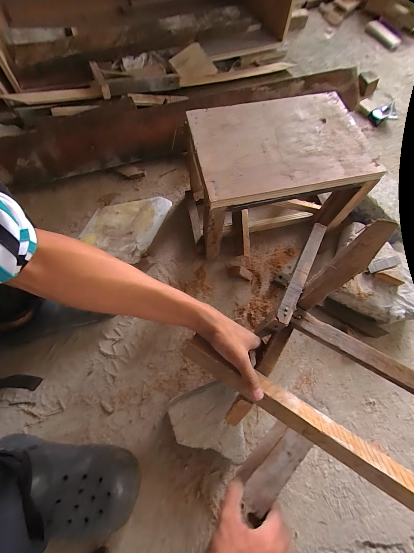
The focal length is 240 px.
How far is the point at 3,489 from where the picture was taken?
0.30m

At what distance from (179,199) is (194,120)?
22.5cm

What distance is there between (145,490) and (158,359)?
21.6 cm

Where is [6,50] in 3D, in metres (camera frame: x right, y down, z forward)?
(-0.552, -0.624, 0.654)

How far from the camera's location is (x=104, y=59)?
75.2 centimetres

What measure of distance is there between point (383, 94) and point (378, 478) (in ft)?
3.96

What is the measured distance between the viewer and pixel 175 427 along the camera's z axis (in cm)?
39.6

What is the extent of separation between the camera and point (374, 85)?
876 millimetres

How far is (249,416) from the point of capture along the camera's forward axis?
0.47m

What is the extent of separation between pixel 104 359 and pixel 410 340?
2.205 feet

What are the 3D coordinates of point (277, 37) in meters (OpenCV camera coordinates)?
(0.277, -0.940, 0.936)

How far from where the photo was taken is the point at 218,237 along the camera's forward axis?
0.51 m

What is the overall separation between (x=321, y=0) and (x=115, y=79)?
1.25 m

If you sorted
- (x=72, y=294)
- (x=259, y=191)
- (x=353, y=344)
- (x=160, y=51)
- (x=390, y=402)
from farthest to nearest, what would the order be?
(x=160, y=51) > (x=390, y=402) > (x=259, y=191) > (x=353, y=344) > (x=72, y=294)

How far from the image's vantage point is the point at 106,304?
30.1cm

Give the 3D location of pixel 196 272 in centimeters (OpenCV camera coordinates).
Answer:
(-2.6, -1.0, 58.0)

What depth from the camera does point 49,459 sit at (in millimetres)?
378

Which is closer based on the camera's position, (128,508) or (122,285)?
(122,285)

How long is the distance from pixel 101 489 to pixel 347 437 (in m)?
0.37

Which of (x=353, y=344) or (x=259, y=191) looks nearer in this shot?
(x=353, y=344)

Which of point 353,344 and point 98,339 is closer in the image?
point 353,344

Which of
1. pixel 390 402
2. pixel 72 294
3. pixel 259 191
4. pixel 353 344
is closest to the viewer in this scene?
pixel 72 294

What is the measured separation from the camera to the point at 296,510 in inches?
16.40
